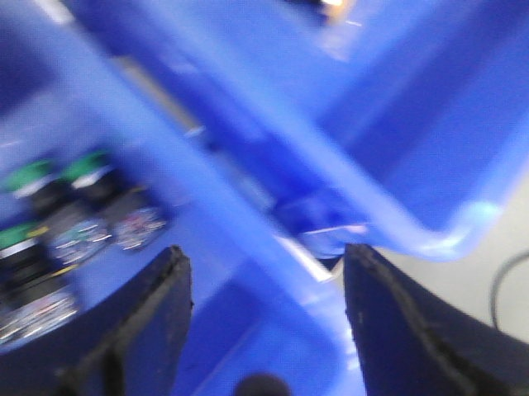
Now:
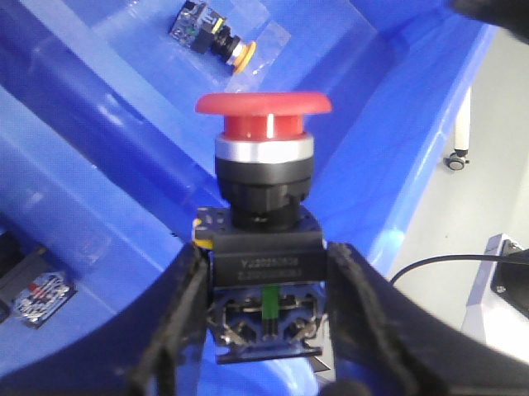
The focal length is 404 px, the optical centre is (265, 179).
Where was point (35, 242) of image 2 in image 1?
[135, 181]
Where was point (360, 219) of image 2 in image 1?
[445, 187]
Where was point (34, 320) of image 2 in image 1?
[130, 247]
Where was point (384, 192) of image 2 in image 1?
[478, 160]
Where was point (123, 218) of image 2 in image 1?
[186, 161]
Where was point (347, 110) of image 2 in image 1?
[463, 68]
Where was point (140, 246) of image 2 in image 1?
[199, 188]
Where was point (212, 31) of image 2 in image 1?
out of view
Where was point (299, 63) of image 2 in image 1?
[410, 15]
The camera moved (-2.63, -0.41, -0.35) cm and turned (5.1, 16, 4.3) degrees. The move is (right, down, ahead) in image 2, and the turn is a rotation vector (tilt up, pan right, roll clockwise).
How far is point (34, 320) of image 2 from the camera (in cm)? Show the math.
In image 1: (130, 247)
Lens distortion: small
Without the rotation = (130, 247) rotated by (-5.1, -16, -4.3) degrees = (-9, 315)
Parallax in x = -9 - 34 = -43 px
Pixels from centre = -9 - 265 = -274 px
Depth = (focal length * move right - pixels from centre * move ahead) / parallax = (404 * (-2.63) - (-274) * (-0.35)) / (-43) = (-1062.52 - 95.9) / (-43) = -1158.42 / (-43) = 26.9 cm
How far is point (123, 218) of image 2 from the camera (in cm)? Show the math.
In image 1: (186, 161)
Lens distortion: small
Without the rotation = (186, 161) rotated by (-5.1, -16, -4.3) degrees = (59, 208)
Parallax in x = 59 - 123 = -64 px
Pixels from centre = 59 - 265 = -206 px
Depth = (focal length * move right - pixels from centre * move ahead) / parallax = (404 * (-2.63) - (-206) * (-0.35)) / (-64) = (-1062.52 - 72.1) / (-64) = -1134.62 / (-64) = 17.7 cm
